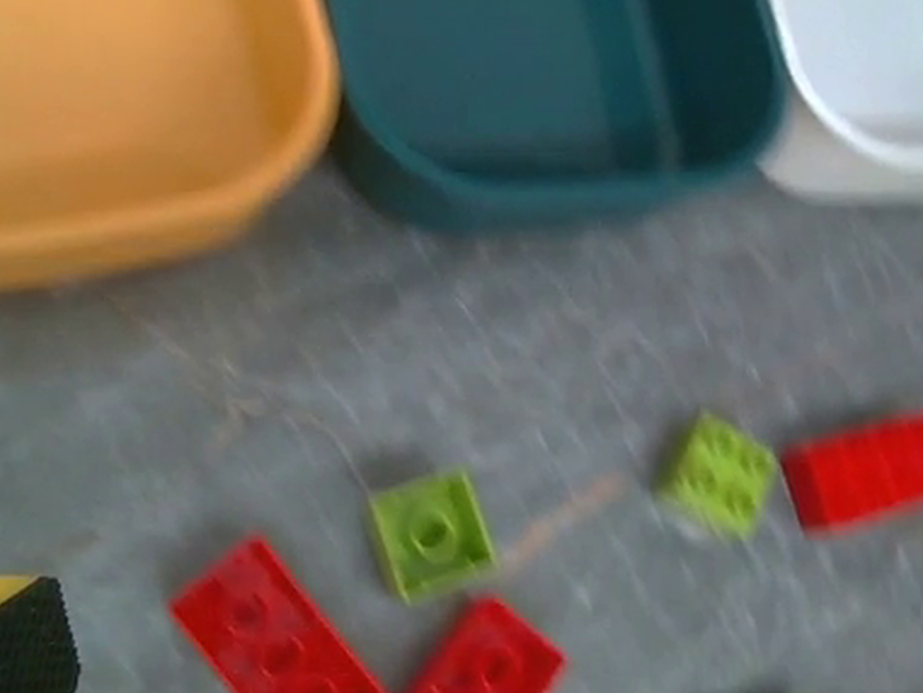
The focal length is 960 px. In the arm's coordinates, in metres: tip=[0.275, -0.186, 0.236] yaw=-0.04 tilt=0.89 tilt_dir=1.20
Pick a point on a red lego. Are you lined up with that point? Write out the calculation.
Red lego: at (250, 619)
Spot straight below the gripper: (282, 636)
Error right in the picture ≈ -0.009 m
Error up in the picture ≈ 0.005 m
Picture right, in the arm's axes = (cos(yaw), sin(yaw)) = (cos(-0.04), sin(-0.04)) = (0.999, -0.040)
Picture up, in the arm's axes = (-sin(yaw), cos(yaw)) = (0.040, 0.999)
Move = error right · picture right + error up · picture up = -0.009 · (0.999, -0.040) + 0.005 · (0.040, 0.999) = (-0.009, 0.005) m
Goal = tip + move = (0.275, -0.186) + (-0.009, 0.005) = (0.266, -0.181) m
Length of the move = √((-0.009)² + 0.005²) = 0.010 m
Lined up (within 0.02 m)? 0.010 < 0.02, so yes
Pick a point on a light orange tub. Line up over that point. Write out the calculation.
Light orange tub: at (44, 52)
Spot straight below the gripper: (282, 636)
Error right in the picture ≈ -0.094 m
Error up in the picture ≈ 0.187 m
Picture right, in the arm's axes = (cos(yaw), sin(yaw)) = (cos(-0.04), sin(-0.04)) = (0.999, -0.040)
Picture up, in the arm's axes = (-sin(yaw), cos(yaw)) = (0.040, 0.999)
Move = error right · picture right + error up · picture up = -0.094 · (0.999, -0.040) + 0.187 · (0.040, 0.999) = (-0.086, 0.191) m
Goal = tip + move = (0.275, -0.186) + (-0.086, 0.191) = (0.189, 0.005) m
Length of the move = √((-0.086)² + 0.191²) = 0.209 m
Lined up to begin with (within 0.02 m)? 0.209 ≥ 0.02, so no
